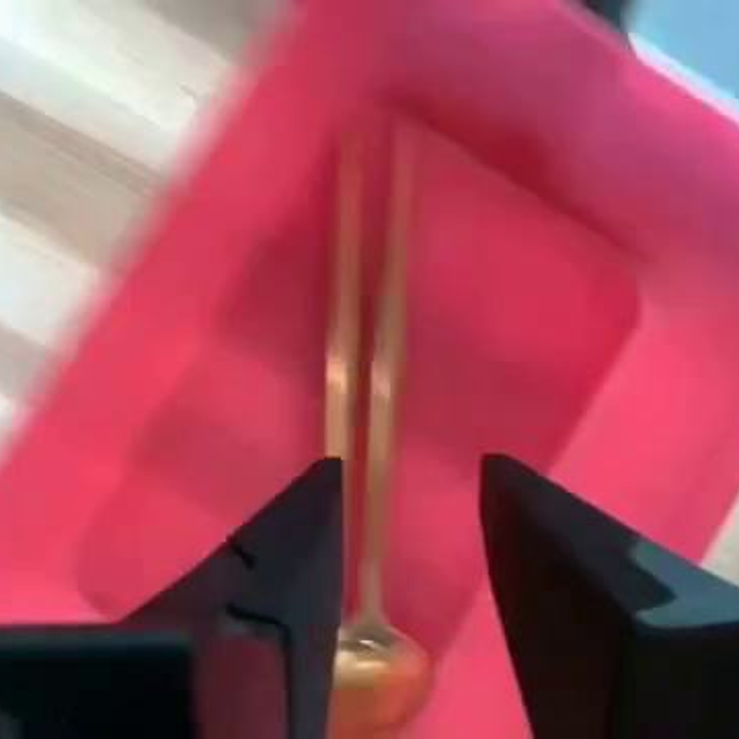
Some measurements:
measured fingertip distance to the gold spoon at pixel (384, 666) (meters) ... 0.104
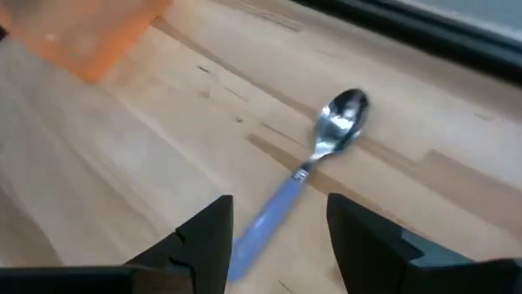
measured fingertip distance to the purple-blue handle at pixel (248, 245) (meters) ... 0.102
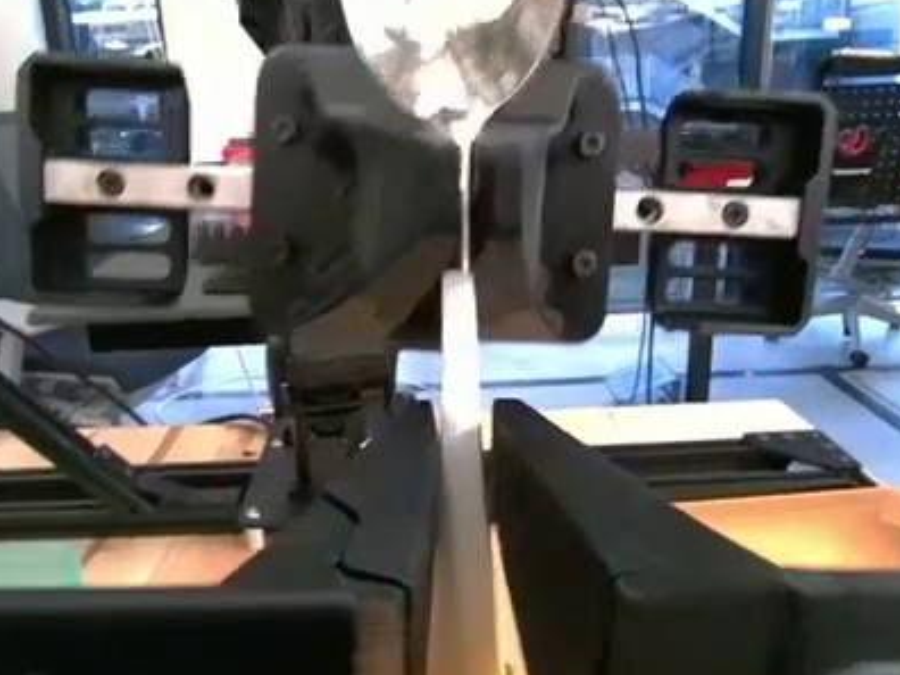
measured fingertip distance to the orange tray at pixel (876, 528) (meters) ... 0.419
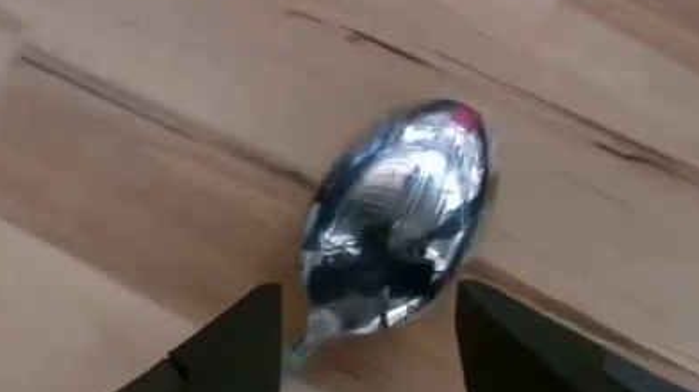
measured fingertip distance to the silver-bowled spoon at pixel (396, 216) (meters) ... 0.024
